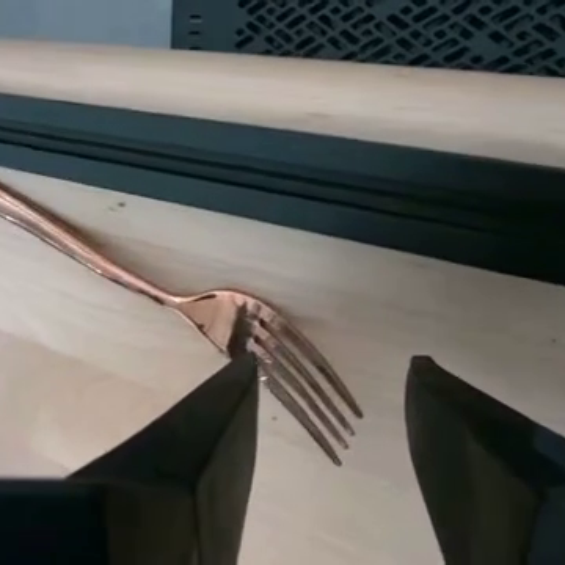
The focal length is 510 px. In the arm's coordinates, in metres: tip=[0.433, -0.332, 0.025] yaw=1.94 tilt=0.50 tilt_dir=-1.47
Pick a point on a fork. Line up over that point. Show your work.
Fork: pixel (231, 316)
Going straight down, the gripper lands at: (366, 341)
Offset right in the picture ≈ -0.040 m
Offset up in the picture ≈ 0.002 m
Picture right, in the arm's axes = (cos(yaw), sin(yaw)) = (cos(1.94), sin(1.94)) = (-0.361, 0.933)
Picture up, in the arm's axes = (-sin(yaw), cos(yaw)) = (-0.933, -0.361)
Move = offset right * picture right + offset up * picture up = -0.040 * (-0.361, 0.933) + 0.002 * (-0.933, -0.361) = (0.013, -0.038) m
Target = tip + move = (0.433, -0.332) + (0.013, -0.038) = (0.446, -0.370) m
Length of the move = sqrt(0.013^2 + (-0.038)^2) = 0.040 m
Already lined up (within 0.02 m)? 0.040 >= 0.02, so no
